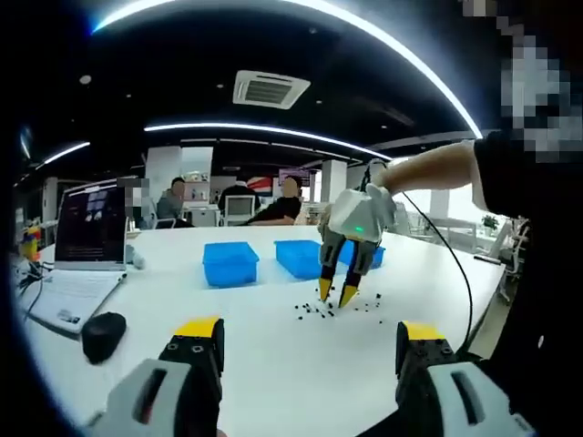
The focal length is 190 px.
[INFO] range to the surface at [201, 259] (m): 0.51
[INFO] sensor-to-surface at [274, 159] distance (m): 4.93
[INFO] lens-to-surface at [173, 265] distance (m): 0.43
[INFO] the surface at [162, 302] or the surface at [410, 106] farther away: surface at [410, 106]
